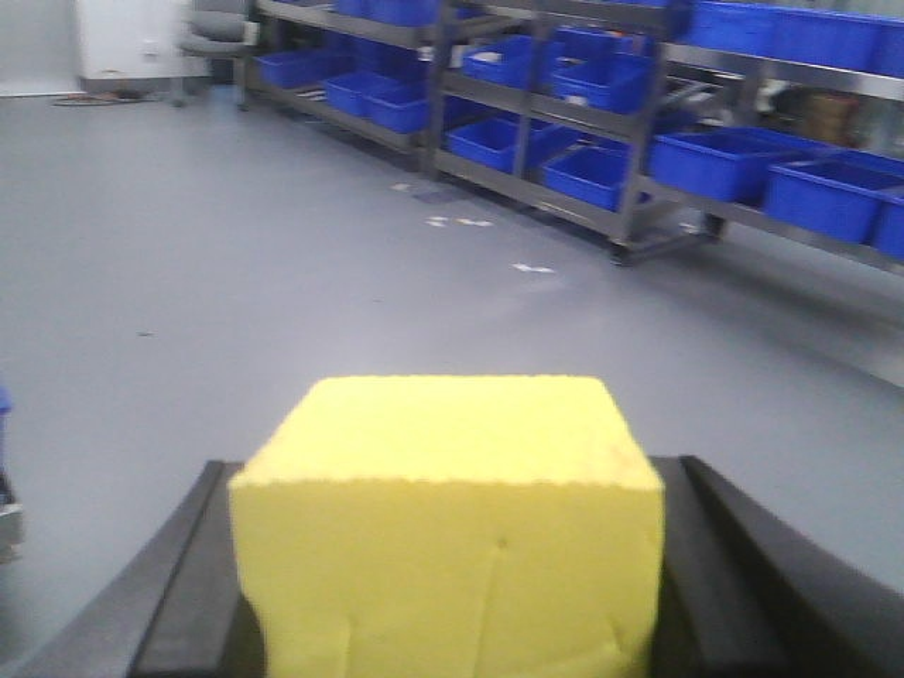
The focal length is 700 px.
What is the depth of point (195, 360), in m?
1.936
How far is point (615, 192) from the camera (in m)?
3.069
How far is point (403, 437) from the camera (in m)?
0.089
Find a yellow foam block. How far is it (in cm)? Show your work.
Location: (452, 509)
Edges: (232, 526), (663, 526)
Apparent span = 663 − 232 = 431 px
True span ≈ 5.1 cm
Depth = focal length × true span / apparent span = 700 × 5.1 / 431 = 8.3 cm
